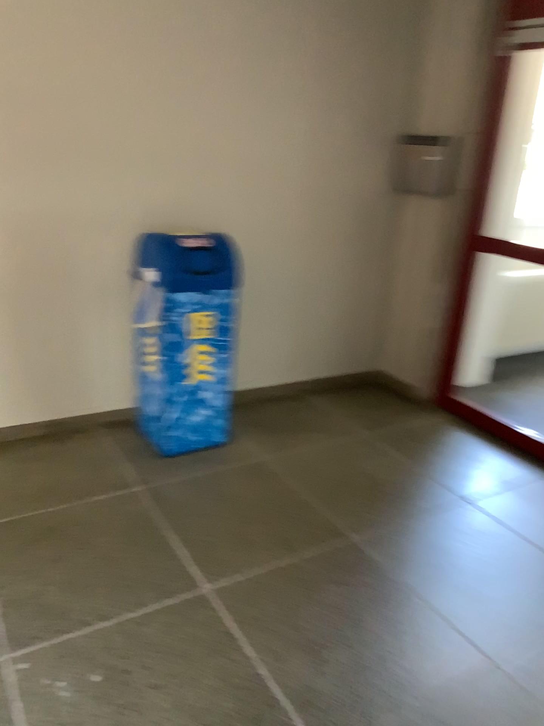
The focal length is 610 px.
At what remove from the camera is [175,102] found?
297cm

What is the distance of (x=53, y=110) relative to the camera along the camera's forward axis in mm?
2713

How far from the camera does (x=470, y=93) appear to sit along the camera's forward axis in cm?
336

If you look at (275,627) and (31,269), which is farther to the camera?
(31,269)

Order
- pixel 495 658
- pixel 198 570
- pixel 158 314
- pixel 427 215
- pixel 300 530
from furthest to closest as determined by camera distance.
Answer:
pixel 427 215
pixel 158 314
pixel 300 530
pixel 198 570
pixel 495 658

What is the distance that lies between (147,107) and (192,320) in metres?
1.04

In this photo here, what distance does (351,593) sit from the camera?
2.20 meters

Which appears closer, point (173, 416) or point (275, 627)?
point (275, 627)

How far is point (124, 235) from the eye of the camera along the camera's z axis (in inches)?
119

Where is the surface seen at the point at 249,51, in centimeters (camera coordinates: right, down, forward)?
(-11, -159, 319)

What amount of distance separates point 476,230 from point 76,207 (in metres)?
2.34

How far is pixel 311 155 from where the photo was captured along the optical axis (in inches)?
134

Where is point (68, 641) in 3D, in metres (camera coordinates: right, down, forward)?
(-0.63, 0.89, 1.90)

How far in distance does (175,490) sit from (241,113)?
193 cm

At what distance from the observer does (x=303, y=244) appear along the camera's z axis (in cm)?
356

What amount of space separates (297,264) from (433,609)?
2066mm

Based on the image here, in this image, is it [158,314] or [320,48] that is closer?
[158,314]

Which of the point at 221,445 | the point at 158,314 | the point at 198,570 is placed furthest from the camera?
the point at 221,445

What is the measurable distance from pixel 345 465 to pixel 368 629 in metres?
1.13

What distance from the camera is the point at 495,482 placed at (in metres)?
3.05

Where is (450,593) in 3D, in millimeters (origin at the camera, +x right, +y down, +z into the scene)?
(662, 876, 2240)

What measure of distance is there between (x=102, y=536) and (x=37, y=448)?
817 mm

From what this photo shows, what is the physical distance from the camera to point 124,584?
2172 millimetres
